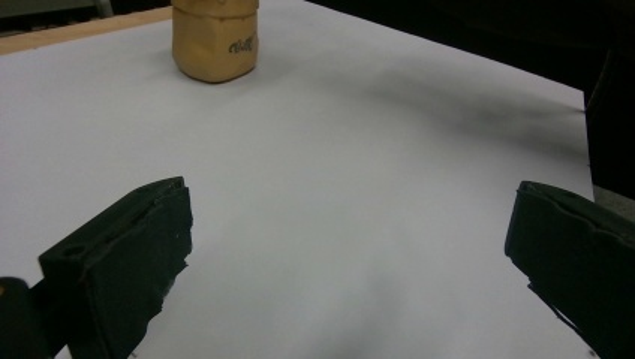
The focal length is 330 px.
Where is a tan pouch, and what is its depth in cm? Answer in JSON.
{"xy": [214, 24], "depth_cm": 27.4}
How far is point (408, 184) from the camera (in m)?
0.238
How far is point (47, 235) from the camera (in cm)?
16.7
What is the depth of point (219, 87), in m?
0.306
